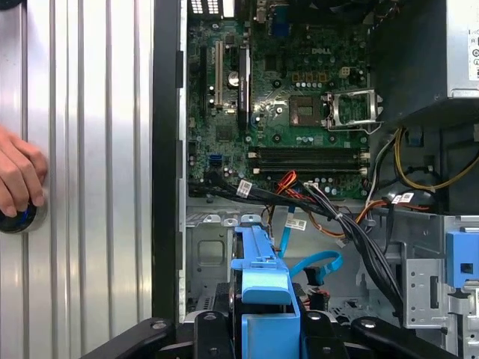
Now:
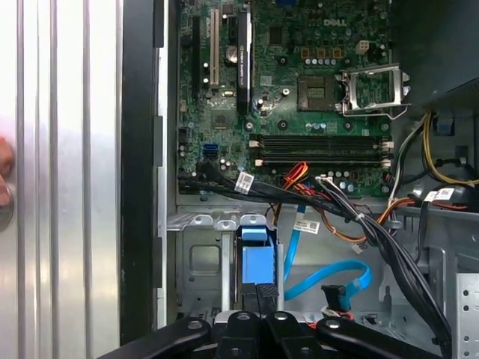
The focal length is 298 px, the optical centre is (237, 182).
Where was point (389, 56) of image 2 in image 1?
[367, 79]
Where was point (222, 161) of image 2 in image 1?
[225, 169]
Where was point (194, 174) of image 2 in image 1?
[201, 180]
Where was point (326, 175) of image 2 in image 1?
[313, 181]
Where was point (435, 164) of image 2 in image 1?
[405, 172]
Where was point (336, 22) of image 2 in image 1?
[322, 51]
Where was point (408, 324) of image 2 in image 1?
[382, 306]
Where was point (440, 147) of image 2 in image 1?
[411, 157]
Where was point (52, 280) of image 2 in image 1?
[80, 271]
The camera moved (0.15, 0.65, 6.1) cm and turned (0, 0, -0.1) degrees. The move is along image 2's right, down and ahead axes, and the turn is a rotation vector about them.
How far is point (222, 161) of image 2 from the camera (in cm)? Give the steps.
Match in image 1: (225, 169)
Lens distortion: small
Without the rotation = (225, 169) rotated by (0, 0, 0.1) degrees = (225, 169)
Shift in y = 169 - 161 = 8 px, too small to triangulate
Depth ≈ 32.7 cm
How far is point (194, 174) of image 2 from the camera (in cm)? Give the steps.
Match in image 1: (201, 180)
Lens distortion: small
Without the rotation = (201, 180) rotated by (0, 0, 0.1) degrees = (201, 180)
Shift in x = 201 - 194 = 7 px, too small to triangulate
Depth ≈ 32.6 cm
